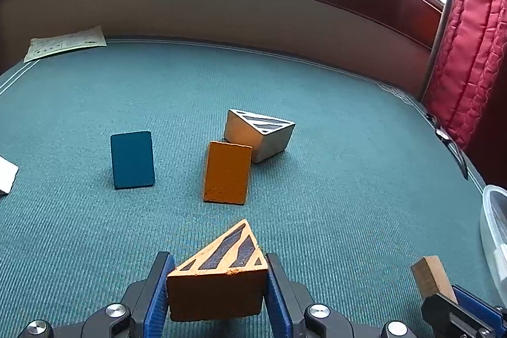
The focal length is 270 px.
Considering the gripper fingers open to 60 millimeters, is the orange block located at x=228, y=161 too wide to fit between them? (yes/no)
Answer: No
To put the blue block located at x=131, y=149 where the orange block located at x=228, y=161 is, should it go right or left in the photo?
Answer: right
